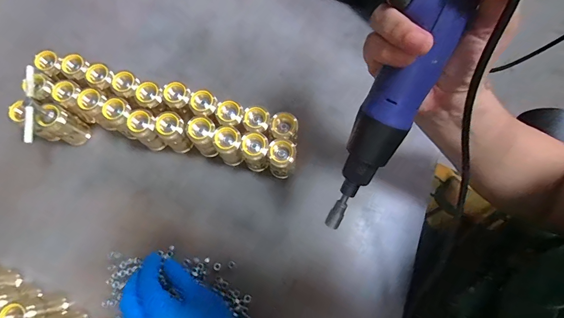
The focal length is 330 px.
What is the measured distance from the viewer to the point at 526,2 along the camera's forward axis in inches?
50.58

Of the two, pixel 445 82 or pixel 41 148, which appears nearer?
pixel 445 82

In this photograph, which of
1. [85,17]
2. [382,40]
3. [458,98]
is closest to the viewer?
[382,40]

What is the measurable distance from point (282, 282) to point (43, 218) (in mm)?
303

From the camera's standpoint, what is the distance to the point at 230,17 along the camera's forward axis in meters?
0.470

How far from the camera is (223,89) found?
44.8 cm

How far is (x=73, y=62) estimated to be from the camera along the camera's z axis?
1.276 feet

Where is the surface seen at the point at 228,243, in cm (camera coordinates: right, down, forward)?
(-6.4, 10.1, 39.1)

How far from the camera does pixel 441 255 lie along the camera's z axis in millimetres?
373

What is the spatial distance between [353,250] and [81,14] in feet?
1.639

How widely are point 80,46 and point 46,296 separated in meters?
0.324

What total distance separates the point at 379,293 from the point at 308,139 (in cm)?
20.2

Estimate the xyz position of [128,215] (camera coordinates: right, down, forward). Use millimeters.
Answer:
(-190, 70, 405)

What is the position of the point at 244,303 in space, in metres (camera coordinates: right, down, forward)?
(-0.042, 0.163, 0.369)

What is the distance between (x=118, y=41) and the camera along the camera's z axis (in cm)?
46.5

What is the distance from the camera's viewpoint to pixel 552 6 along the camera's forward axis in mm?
1265

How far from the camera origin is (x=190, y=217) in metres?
0.401

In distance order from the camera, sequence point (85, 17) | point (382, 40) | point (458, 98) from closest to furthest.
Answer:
point (382, 40), point (458, 98), point (85, 17)

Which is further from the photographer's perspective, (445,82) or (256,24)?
(256,24)

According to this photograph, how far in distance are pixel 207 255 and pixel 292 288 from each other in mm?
106

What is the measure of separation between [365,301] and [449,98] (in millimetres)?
250

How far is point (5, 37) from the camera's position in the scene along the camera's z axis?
1.475 feet

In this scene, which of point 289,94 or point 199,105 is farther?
point 289,94
